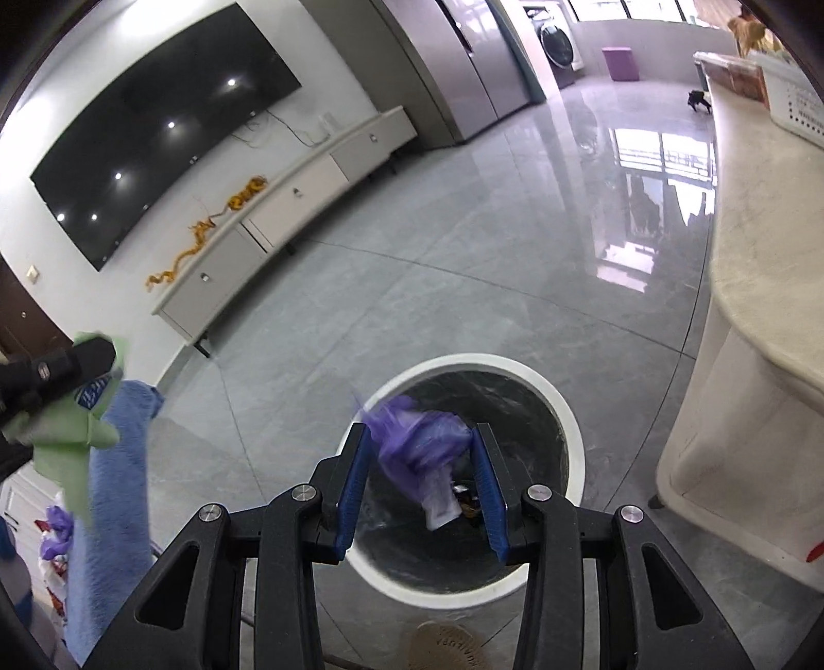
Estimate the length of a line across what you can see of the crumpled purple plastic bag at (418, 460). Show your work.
Actual size: about 3.4 cm
Opposite edges: (388, 478), (471, 431)
Size in the image = sqrt((471 - 388)^2 + (478 - 431)^2) = 95 px
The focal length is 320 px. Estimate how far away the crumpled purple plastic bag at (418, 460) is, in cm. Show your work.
Distance = focal length * actual size / size in the image = 320 * 3.4 / 95 = 11.5 cm
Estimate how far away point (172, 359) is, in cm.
150.5
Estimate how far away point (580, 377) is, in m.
0.517
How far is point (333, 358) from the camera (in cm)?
86.8
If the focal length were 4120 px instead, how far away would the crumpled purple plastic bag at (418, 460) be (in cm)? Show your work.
Distance = focal length * actual size / size in the image = 4120 * 3.4 / 95 = 147.5 cm
